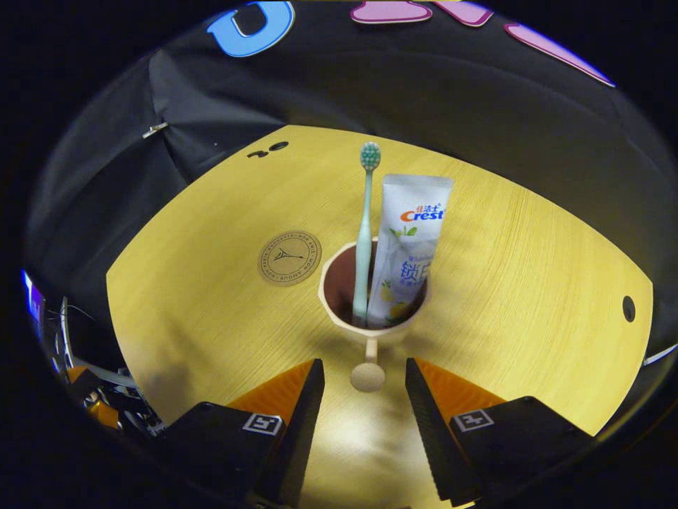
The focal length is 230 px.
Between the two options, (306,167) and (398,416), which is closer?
(398,416)

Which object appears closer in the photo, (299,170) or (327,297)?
(327,297)

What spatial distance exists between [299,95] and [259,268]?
515 mm

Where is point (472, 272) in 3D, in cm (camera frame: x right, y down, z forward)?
(15.3, 2.3, 23.0)

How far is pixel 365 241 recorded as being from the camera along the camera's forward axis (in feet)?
0.48

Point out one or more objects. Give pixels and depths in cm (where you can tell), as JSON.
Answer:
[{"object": "white toothpaste tube", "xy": [407, 247]}, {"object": "pale green toothbrush", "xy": [364, 226]}, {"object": "yellow desktop", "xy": [542, 283], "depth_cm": 19.6}, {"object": "round brown coaster", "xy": [289, 257], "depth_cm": 29.0}, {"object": "beige cup", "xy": [369, 318], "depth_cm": 16.2}]

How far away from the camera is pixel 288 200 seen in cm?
37.0

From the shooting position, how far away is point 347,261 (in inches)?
6.31

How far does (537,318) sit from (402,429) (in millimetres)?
200

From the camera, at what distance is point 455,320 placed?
20.1 cm

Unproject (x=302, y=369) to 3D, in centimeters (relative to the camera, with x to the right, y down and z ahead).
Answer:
(-2.5, 8.2, 12.6)

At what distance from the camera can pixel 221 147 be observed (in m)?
0.74

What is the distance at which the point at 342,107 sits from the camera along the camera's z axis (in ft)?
1.42

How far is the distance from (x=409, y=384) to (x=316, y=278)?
0.17 meters

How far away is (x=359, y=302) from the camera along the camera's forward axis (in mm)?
159

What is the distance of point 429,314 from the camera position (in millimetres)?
211

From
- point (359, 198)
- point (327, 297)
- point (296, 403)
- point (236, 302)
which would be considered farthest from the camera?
point (359, 198)

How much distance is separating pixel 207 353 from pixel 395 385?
22.4cm
